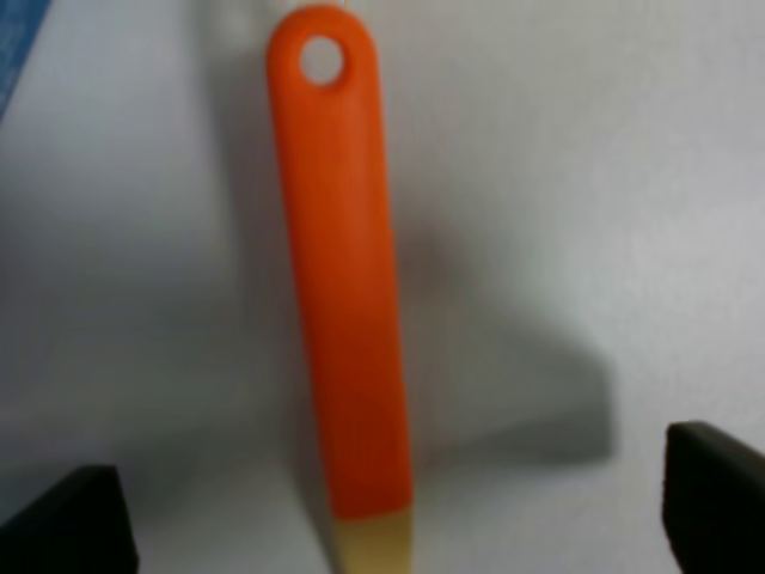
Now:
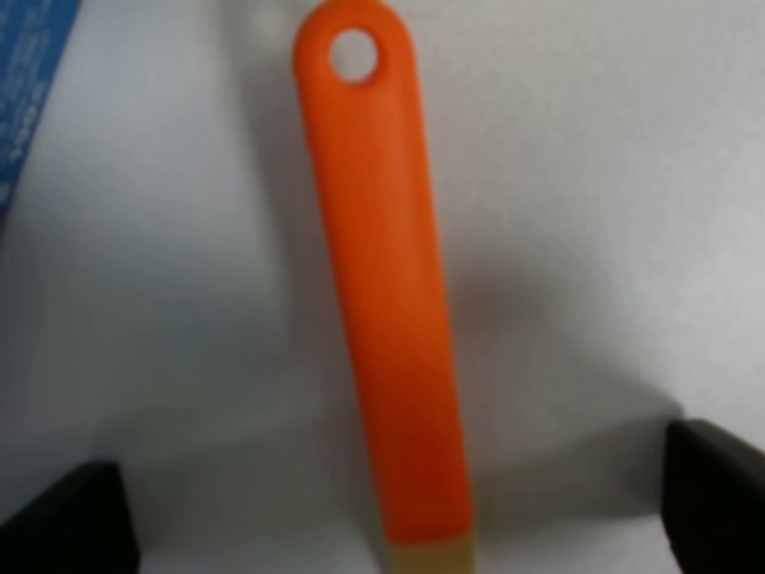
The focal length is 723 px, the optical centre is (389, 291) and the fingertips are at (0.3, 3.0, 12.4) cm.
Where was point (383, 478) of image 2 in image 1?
[334, 457]
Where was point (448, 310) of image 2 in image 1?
[401, 296]
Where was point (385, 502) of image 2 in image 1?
[335, 480]
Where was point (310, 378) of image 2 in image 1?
[263, 365]
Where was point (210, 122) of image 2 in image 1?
[176, 112]
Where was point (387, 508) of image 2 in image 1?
[337, 485]
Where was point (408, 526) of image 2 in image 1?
[356, 502]
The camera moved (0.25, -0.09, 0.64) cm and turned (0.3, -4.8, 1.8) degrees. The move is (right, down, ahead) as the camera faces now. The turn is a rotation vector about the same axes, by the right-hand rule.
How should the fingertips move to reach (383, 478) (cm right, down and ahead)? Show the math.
In image 1: (334, 457)
Lens distortion: small
Corrected for the turn = (334, 457) rotated by (-0.3, 4.8, -1.8) degrees = (400, 461)
Shift in x = 400 - 383 = 17 px
Pixels from centre = 400 - 389 = 11 px
Depth = (focal length * move right - pixels from centre * move ahead) / shift = (723 * 0.25 - 11 * 0.64) / 17 = (180.75 - 7.04) / 17 = 173.71 / 17 = 10.2 cm
Right of the camera = (x - centre x) * depth / focal length = (383 - 389) * 10.2 / 723 = -0.1 cm
Down from the camera = (y - centre y) * depth / focal length = (478 - 291) * 10.2 / 723 = 2.6 cm
Offset = (right, down, depth) - fingertips = (-0.1, 2.6, 10.2) - (0.3, 3.0, 12.4) = (-0.4, -0.4, -2.2) cm
Would closing now pinch that exact spot? maybe
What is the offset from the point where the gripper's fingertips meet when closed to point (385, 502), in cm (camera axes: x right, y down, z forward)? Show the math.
In image 1: (335, 480)
Lens distortion: small
Corrected for the turn = (335, 480) rotated by (-0.3, 4.8, -1.8) degrees = (402, 484)
Shift in y = 484 - 502 = -18 px
Pixels from centre = 484 - 291 = 193 px
Depth = (focal length * move down - pixels from centre * move ahead) / shift = (723 * (-0.09) - 193 * 0.64) / (-18) = (-65.07 - 123.52) / (-18) = -188.59 / (-18) = 10.5 cm
Right of the camera = (x - centre x) * depth / focal length = (385 - 389) * 10.5 / 723 = -0.1 cm
Down from the camera = (y - centre y) * depth / focal length = (502 - 291) * 10.5 / 723 = 3.1 cm
Offset = (right, down, depth) - fingertips = (-0.1, 3.1, 10.5) - (0.3, 3.0, 12.4) = (-0.4, 0.1, -1.9) cm
Would closing now pinch that exact spot? yes
